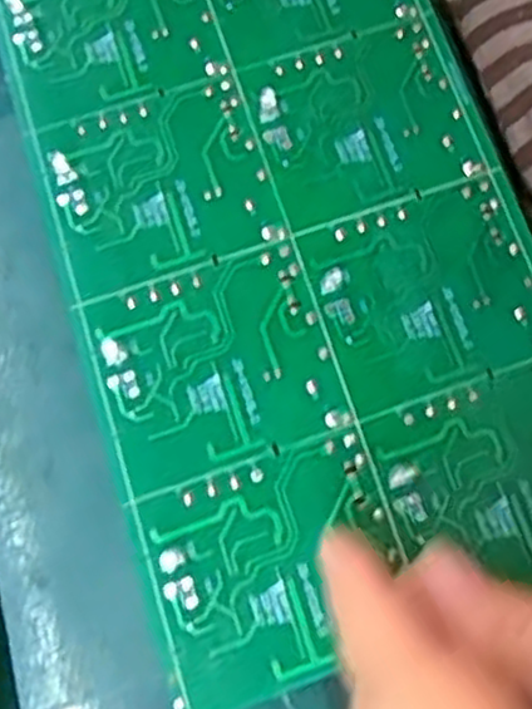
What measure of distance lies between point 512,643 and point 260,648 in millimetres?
58

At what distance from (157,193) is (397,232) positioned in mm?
58

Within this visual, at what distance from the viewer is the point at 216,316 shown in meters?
0.20

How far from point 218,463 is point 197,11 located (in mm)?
112

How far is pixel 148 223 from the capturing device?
0.20m

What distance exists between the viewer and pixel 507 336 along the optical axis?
195mm

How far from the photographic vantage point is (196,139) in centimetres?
20.6

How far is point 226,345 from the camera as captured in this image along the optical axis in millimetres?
198

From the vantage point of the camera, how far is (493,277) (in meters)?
0.20

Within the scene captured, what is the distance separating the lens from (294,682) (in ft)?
0.61

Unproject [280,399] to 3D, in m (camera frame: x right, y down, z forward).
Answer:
(0.003, 0.009, 0.195)

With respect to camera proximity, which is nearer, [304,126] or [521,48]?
[304,126]

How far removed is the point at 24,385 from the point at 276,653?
0.08 m

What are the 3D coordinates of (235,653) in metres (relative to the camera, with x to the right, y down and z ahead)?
(-0.006, 0.060, 0.187)

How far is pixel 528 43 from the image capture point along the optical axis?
0.973ft

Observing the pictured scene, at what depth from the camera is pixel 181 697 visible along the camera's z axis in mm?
186

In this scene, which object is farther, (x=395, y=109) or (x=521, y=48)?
(x=521, y=48)

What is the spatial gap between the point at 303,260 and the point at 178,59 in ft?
0.20

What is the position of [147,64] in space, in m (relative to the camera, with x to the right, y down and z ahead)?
(-0.030, -0.073, 0.209)

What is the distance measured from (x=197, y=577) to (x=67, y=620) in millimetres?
31
